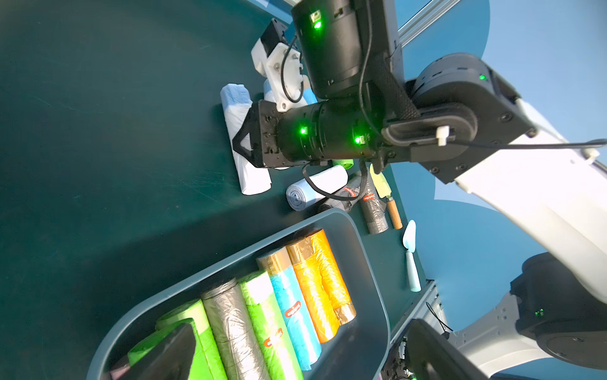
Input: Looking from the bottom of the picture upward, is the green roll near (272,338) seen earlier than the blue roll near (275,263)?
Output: yes
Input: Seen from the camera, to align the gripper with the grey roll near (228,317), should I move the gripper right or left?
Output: left
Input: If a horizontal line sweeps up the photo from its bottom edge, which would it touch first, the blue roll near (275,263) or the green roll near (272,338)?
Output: the green roll
